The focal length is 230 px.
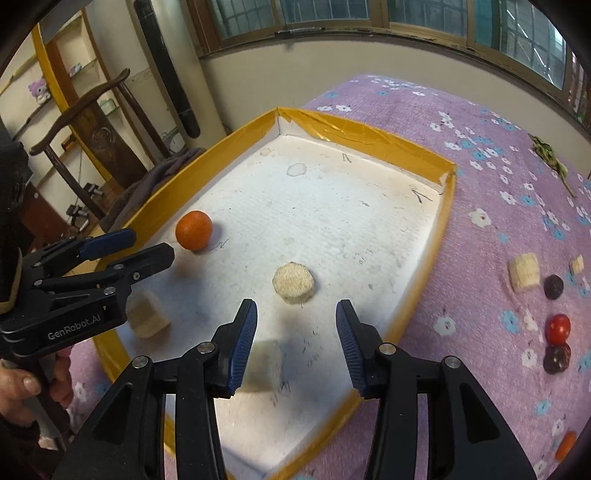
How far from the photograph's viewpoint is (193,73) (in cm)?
116.5

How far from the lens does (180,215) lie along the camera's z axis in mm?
220

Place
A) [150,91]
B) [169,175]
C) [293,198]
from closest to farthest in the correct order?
[293,198], [169,175], [150,91]

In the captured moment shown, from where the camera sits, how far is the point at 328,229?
0.19 metres

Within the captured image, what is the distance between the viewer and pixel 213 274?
0.18 meters

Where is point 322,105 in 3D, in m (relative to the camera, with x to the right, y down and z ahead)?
(0.050, -0.242, 0.336)

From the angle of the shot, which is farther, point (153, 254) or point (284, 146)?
point (284, 146)

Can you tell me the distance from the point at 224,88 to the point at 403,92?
1.65 metres

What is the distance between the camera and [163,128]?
1.44 metres

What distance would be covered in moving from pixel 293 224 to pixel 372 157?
12.1 cm

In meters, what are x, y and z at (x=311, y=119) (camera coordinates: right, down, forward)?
(0.021, -0.152, 0.241)

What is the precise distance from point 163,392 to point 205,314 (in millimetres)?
103

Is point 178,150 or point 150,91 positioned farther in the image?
point 178,150

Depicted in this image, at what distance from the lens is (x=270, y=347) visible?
4.85 inches

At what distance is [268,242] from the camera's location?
7.56 inches

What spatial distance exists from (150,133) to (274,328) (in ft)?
2.91

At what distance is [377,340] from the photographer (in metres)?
0.08

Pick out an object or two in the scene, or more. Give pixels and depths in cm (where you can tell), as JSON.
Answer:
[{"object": "purple floral cloth", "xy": [480, 147]}, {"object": "round slice", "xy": [294, 283], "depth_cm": 15.2}, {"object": "green sprig", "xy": [550, 155]}, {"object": "red cherry tomato", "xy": [559, 328]}]
